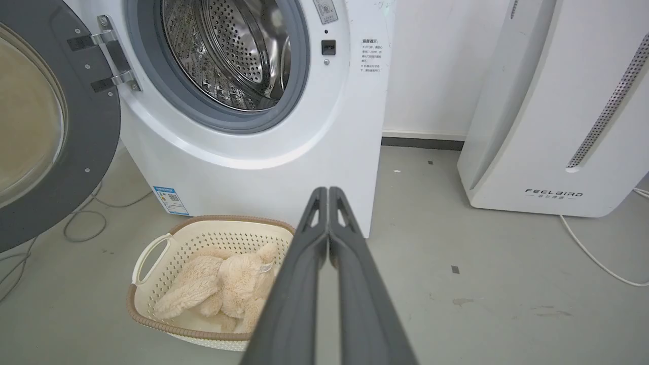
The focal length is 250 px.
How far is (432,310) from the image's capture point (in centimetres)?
53.5

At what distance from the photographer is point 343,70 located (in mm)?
407

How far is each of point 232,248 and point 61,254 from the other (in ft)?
1.811

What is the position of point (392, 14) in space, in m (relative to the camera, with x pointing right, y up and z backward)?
(0.093, 0.227, -0.333)

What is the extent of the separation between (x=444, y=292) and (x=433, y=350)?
133mm

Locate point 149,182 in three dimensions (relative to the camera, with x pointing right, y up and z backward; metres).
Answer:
(-0.478, -0.003, -0.671)

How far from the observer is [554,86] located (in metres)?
0.475

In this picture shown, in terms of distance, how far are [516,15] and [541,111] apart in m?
0.217

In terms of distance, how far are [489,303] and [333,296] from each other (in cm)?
34.3

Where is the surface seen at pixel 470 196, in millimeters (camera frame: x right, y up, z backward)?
(438, -46, -739)

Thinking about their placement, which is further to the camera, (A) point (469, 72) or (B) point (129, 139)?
(A) point (469, 72)

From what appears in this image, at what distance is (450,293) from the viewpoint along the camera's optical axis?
56.1 cm

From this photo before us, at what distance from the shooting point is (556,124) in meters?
0.521

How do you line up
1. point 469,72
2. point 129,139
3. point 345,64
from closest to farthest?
point 345,64 → point 129,139 → point 469,72

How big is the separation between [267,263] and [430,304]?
36.8 centimetres

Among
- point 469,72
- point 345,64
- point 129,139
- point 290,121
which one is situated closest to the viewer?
point 345,64

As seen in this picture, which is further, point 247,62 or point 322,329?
point 247,62

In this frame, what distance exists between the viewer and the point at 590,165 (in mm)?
564

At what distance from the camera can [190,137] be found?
1.850 ft

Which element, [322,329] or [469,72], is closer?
[322,329]

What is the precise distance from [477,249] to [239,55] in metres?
0.906

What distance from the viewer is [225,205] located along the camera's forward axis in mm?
665

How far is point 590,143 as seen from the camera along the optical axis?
53.2 cm
